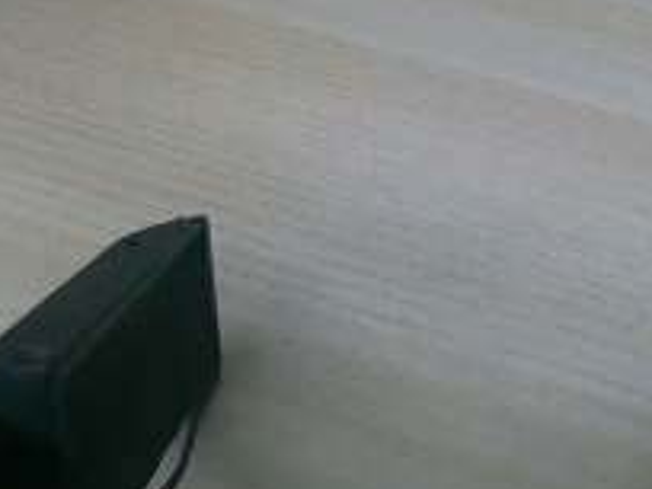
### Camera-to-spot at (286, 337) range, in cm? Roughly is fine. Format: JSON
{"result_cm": 11}

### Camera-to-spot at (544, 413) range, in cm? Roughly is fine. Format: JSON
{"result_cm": 10}

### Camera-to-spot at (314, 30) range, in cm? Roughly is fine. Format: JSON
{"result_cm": 13}

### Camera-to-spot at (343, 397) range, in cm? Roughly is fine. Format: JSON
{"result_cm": 10}

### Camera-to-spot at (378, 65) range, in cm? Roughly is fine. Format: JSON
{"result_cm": 13}

